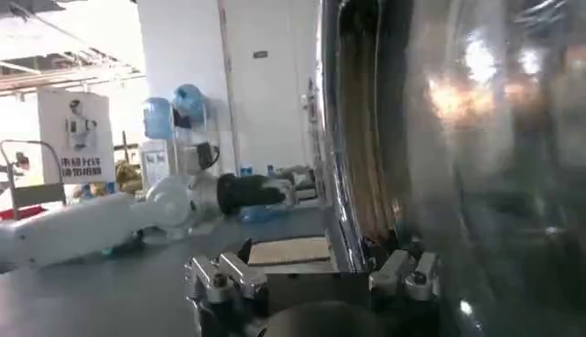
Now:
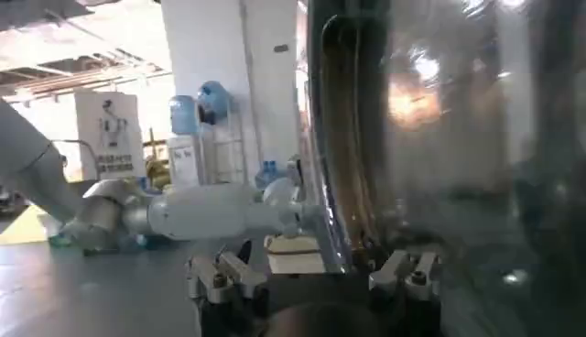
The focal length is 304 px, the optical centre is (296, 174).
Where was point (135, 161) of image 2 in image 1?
[104, 165]
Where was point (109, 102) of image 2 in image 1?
[77, 102]
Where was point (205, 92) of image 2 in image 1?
[181, 96]
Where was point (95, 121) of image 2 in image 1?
[60, 121]
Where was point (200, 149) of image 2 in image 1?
[174, 154]
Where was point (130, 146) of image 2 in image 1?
[99, 149]
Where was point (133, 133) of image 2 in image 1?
[102, 135]
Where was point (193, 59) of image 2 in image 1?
[170, 62]
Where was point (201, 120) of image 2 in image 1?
[176, 124]
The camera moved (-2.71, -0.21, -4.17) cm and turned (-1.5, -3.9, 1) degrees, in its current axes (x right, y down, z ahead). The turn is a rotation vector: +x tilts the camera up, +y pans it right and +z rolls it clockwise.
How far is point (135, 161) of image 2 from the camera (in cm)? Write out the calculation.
Same point in image 1: (104, 165)
Lens distortion: small
Corrected for the turn = (104, 165) rotated by (1.5, 3.9, -1) degrees = (131, 161)
Shift in x = 131 - 135 = -4 px, too small to triangulate
Estimated depth ~ 347.3 cm
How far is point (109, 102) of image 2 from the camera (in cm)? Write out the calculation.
Same point in image 1: (77, 102)
Lens distortion: small
Corrected for the turn = (77, 102) rotated by (1.5, 3.9, -1) degrees = (105, 101)
Shift in x = 105 - 109 = -4 px, too small to triangulate
Estimated depth ~ 328.2 cm
